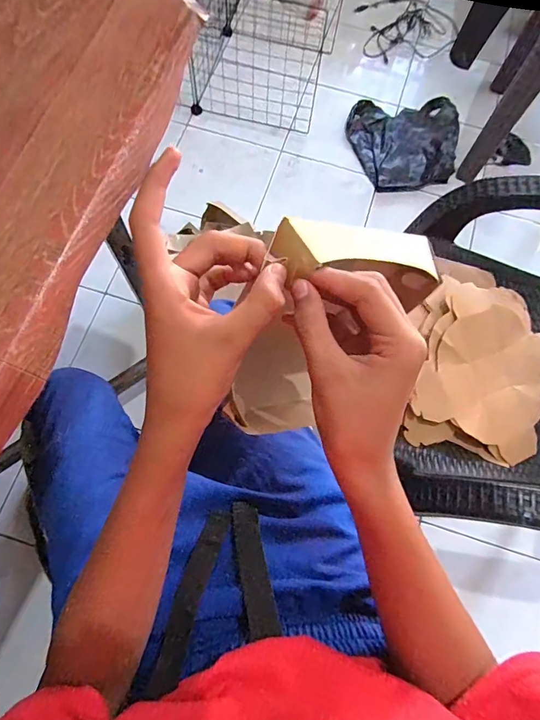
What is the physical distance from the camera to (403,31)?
152.8cm

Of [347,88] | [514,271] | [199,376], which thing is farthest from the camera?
[347,88]

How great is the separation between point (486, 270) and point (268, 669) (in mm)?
842

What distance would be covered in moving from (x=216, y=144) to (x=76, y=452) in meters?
1.09

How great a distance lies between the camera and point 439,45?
1.50 meters

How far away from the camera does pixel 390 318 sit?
24.3 cm

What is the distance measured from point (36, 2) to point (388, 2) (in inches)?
64.51

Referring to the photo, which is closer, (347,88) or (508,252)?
(508,252)

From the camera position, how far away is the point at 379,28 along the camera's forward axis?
1.52m

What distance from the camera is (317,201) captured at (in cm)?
128.2

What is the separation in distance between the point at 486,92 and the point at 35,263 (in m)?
1.72

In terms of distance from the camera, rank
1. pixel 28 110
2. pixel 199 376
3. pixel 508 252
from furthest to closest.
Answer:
pixel 508 252
pixel 28 110
pixel 199 376

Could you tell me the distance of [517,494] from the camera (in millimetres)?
569

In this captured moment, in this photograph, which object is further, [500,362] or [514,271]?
[514,271]

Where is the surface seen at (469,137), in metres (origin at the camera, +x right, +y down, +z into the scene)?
(0.643, -0.720, 1.405)

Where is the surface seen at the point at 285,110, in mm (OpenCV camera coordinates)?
(45, -745, 1289)

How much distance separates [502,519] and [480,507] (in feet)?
0.09

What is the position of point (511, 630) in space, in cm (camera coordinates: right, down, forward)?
(52.9, 59.3, 94.4)

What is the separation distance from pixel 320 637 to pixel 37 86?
0.50m

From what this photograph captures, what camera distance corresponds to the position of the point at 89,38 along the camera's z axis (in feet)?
1.18

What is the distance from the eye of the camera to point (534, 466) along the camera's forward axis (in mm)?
812

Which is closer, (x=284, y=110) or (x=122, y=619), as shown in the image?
(x=122, y=619)

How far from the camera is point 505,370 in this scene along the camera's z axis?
789 millimetres
